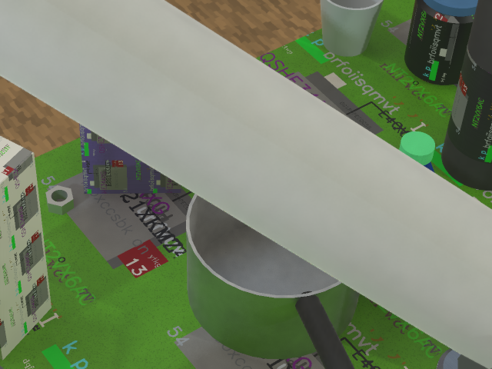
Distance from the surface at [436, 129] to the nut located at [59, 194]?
0.42 m
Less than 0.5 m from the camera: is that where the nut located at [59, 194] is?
no
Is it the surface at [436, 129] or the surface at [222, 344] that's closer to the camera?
the surface at [222, 344]
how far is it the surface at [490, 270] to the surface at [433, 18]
0.80 m
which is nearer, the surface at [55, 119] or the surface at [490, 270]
the surface at [490, 270]
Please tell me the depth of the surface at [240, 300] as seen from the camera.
1.05 m
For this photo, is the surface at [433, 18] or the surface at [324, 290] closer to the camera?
the surface at [324, 290]
